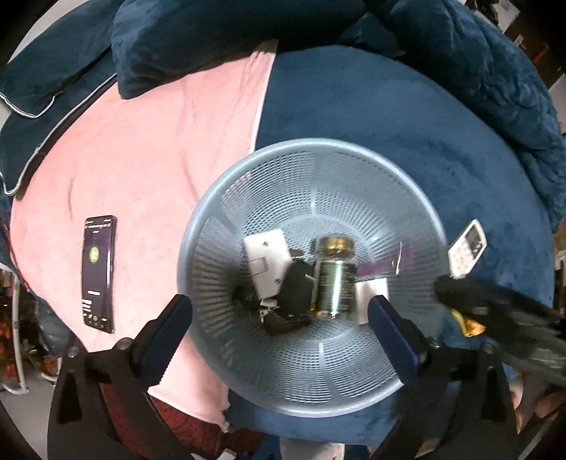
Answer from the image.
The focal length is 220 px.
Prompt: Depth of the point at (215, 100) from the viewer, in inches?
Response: about 11.5 inches

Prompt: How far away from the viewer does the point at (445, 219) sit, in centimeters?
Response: about 26.7 centimeters

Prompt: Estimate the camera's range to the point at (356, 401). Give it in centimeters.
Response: about 13.8 centimeters

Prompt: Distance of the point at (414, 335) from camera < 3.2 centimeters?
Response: no

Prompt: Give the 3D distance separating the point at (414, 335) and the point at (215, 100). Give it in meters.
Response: about 0.380 meters

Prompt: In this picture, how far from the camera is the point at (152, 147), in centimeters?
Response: about 26.1 centimeters

